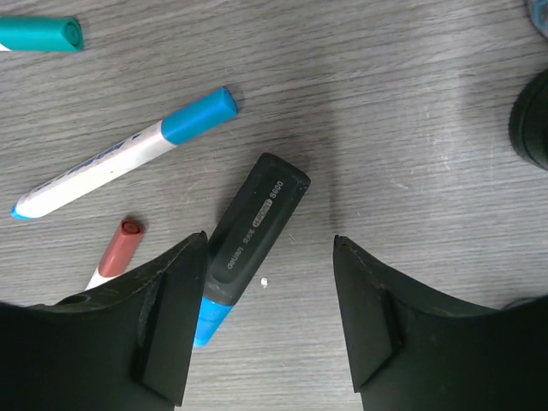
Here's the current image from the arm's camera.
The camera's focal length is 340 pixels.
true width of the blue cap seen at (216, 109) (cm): 1.2
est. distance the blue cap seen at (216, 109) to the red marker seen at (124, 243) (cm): 8.1
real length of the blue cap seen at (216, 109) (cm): 3.2
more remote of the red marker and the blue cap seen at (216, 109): red marker
